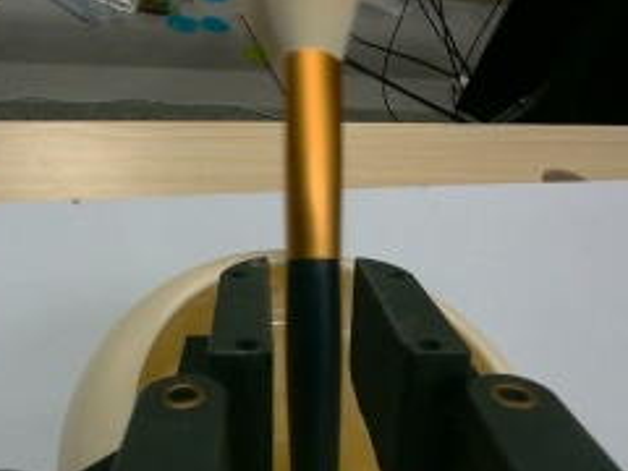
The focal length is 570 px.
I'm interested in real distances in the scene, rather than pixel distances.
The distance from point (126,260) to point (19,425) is 0.088m.
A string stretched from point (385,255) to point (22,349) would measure 0.181m.
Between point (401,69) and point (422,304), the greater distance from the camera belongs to point (401,69).
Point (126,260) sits 0.255m from the camera.
